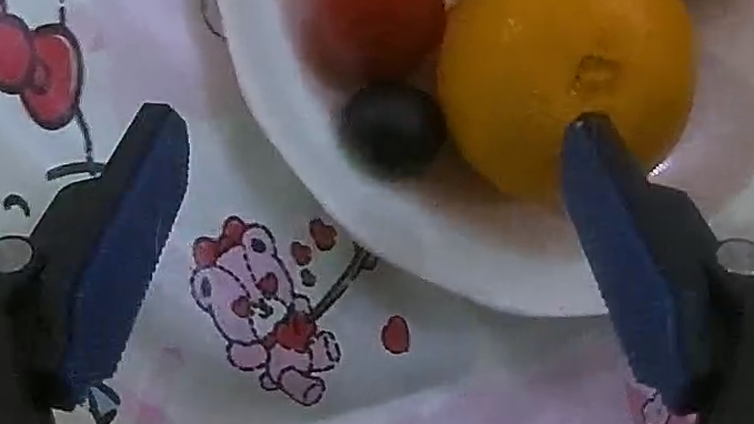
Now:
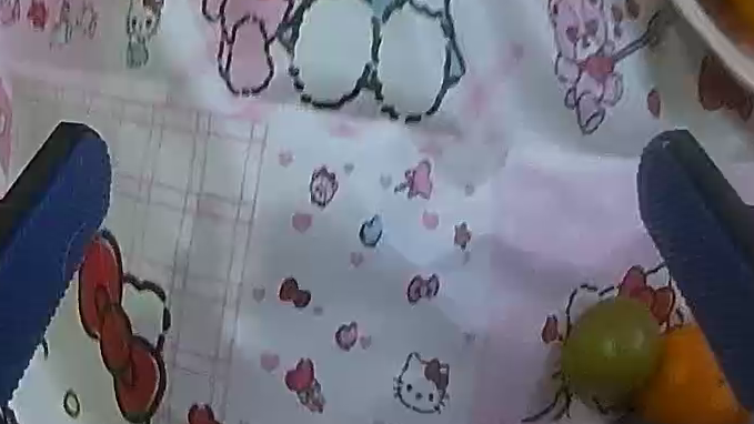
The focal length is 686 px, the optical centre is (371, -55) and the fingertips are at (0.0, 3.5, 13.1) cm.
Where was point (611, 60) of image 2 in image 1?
[309, 319]
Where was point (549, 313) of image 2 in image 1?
out of view
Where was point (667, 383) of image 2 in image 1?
out of view
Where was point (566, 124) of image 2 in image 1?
[278, 406]
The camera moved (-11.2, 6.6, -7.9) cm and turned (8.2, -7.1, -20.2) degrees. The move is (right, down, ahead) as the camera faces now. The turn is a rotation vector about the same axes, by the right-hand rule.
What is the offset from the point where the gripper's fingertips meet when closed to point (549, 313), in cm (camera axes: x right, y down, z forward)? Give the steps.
Same point in image 1: out of view, so can't triangulate
Estimated depth ≈ 18.4 cm
Right of the camera ≈ 5.5 cm
Down from the camera ≈ 11.3 cm
Offset = (right, down, depth) - fingertips = (5.5, 11.3, 18.4) - (0.0, 3.5, 13.1) = (5.5, 7.8, 5.3) cm
Would closing now pinch that exact spot? no
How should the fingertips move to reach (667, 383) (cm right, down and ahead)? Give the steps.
Same point in image 1: out of view, so can't triangulate
Estimated depth ≈ 16.1 cm
Right of the camera ≈ 8.9 cm
Down from the camera ≈ 13.2 cm
Offset = (right, down, depth) - fingertips = (8.9, 13.2, 16.1) - (0.0, 3.5, 13.1) = (8.9, 9.7, 3.0) cm
Would closing now pinch that exact spot? no
